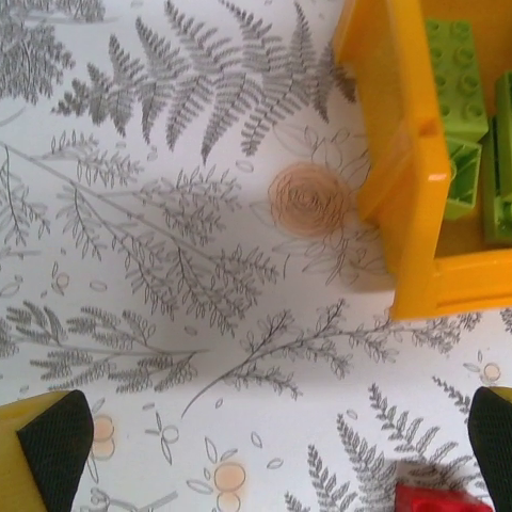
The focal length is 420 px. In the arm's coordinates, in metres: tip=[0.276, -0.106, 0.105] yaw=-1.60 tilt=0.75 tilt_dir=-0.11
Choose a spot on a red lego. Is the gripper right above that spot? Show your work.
Red lego: at (420, 495)
Spot straight below the gripper: (262, 395)
Offset right in the picture ~ 0.062 m
Offset up in the picture ~ -0.038 m
Picture right, in the arm's axes = (cos(yaw), sin(yaw)) = (cos(-1.60), sin(-1.60)) = (-0.029, -1.000)
Picture up, in the arm's axes = (-sin(yaw), cos(yaw)) = (1.000, -0.029)
Move = offset right * picture right + offset up * picture up = 0.062 * (-0.029, -1.000) + (-0.038) * (1.000, -0.029) = (-0.040, -0.061) m
Target = tip + move = (0.276, -0.106) + (-0.040, -0.061) = (0.236, -0.167) m
Length of the move = sqrt((-0.040)**2 + (-0.061)**2) = 0.073 m
Lined up (within 0.02 m)? 0.073 >= 0.02, so no
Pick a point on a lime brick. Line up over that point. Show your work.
Lime brick: at (451, 37)
Spot straight below the gripper: (262, 395)
Offset right in the picture ~ 0.095 m
Offset up in the picture ~ 0.171 m
Picture right, in the arm's axes = (cos(yaw), sin(yaw)) = (cos(-1.60), sin(-1.60)) = (-0.029, -1.000)
Picture up, in the arm's axes = (-sin(yaw), cos(yaw)) = (1.000, -0.029)
Move = offset right * picture right + offset up * picture up = 0.095 * (-0.029, -1.000) + 0.171 * (1.000, -0.029) = (0.168, -0.100) m
Target = tip + move = (0.276, -0.106) + (0.168, -0.100) = (0.444, -0.206) m
Length of the move = sqrt(0.168**2 + (-0.100)**2) = 0.196 m
Already lined up (within 0.02 m)? 0.196 >= 0.02, so no
